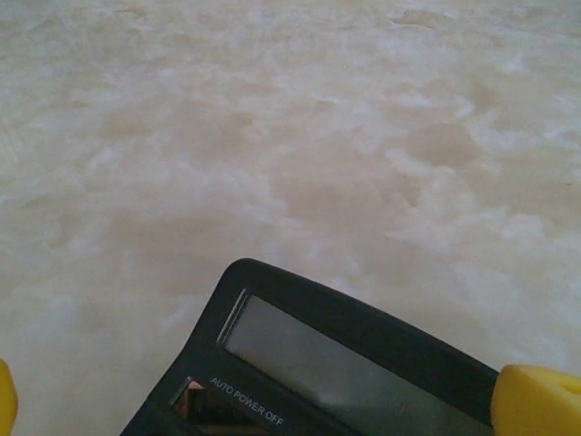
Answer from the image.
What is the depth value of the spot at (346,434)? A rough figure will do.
13 centimetres.
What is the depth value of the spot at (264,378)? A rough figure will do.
14 centimetres.
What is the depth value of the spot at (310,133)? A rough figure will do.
26 centimetres.
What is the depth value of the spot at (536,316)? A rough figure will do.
19 centimetres.
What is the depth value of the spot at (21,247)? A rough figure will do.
20 centimetres.
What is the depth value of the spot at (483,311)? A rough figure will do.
19 centimetres.
